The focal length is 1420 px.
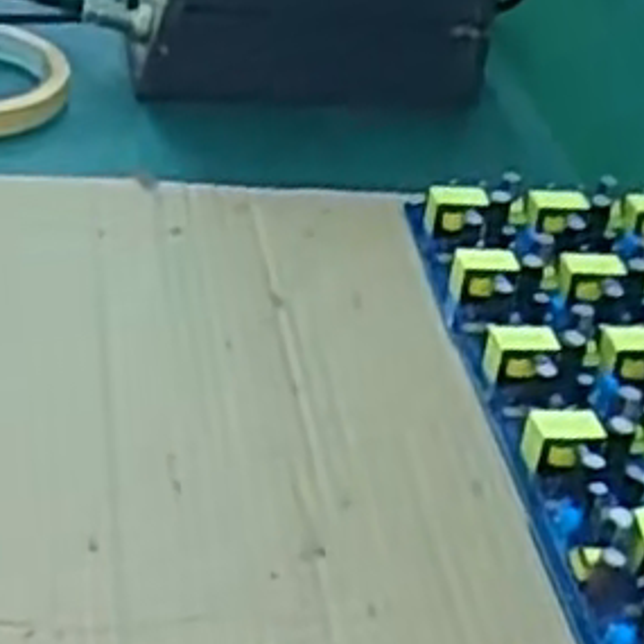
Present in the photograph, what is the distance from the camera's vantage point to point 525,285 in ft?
1.741

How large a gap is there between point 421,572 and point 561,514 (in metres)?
0.053

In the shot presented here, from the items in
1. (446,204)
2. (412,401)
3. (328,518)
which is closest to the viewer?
(328,518)

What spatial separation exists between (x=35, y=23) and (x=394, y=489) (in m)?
0.346

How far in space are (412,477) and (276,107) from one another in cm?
26.5

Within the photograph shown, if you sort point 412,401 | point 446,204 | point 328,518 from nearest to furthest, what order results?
point 328,518, point 412,401, point 446,204

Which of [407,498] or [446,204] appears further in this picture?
[446,204]

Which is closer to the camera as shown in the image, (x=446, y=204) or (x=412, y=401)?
(x=412, y=401)

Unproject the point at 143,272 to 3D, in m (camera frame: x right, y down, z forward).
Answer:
(-0.067, -0.019, 0.534)

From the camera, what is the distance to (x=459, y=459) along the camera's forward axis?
462mm

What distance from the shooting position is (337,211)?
581 millimetres

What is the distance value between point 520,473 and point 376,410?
5.4 cm

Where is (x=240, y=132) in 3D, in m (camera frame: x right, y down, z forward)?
(-0.038, -0.088, 0.669)

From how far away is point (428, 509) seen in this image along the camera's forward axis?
0.440 metres

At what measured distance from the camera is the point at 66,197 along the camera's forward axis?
57.5 centimetres

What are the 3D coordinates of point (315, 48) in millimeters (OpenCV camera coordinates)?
(-3, -122, 651)

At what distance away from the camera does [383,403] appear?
0.487 metres

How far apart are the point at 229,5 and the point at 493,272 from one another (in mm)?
185

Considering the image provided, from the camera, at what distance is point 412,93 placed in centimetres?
67.7

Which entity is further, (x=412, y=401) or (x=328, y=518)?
(x=412, y=401)

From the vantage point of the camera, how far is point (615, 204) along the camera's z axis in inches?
22.82

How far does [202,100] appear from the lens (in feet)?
2.155

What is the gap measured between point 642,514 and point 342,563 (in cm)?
9.0
